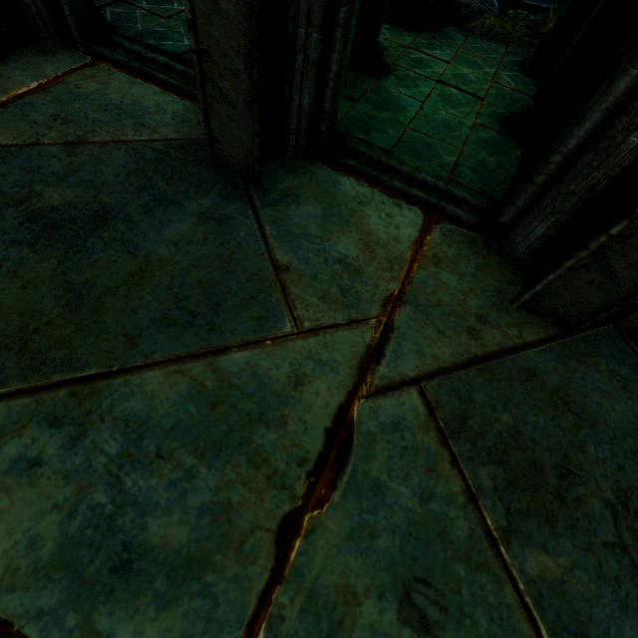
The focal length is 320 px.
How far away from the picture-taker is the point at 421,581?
5.90 ft

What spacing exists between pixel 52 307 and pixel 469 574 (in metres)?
3.17

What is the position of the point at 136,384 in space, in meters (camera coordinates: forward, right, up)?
(2.07, -1.18, -0.42)

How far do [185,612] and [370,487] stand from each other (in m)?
1.14

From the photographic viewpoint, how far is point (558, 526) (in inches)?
80.7

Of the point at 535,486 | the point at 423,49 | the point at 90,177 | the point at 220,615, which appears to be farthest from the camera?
the point at 423,49

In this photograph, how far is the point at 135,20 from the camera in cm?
465

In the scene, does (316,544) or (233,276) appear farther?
(233,276)

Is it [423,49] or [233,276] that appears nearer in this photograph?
[233,276]

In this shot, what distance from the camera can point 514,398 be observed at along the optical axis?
8.03 ft

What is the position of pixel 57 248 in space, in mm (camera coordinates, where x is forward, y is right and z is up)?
(2455, -2014, 541)

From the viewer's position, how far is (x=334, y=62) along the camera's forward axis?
275 centimetres

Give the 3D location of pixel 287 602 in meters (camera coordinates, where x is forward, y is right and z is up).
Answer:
(1.67, -0.16, -1.48)

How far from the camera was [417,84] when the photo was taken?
16.7ft

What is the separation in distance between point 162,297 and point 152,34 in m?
4.54

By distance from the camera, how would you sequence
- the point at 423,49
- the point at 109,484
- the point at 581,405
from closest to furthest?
the point at 109,484
the point at 581,405
the point at 423,49

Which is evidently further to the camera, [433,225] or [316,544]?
[433,225]

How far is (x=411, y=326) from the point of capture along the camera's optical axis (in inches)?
103

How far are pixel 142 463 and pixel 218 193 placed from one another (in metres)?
2.32

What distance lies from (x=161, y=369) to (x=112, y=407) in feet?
1.15

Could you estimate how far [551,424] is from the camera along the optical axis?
7.84 ft

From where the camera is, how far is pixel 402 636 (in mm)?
1671

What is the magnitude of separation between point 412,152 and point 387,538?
4222 millimetres
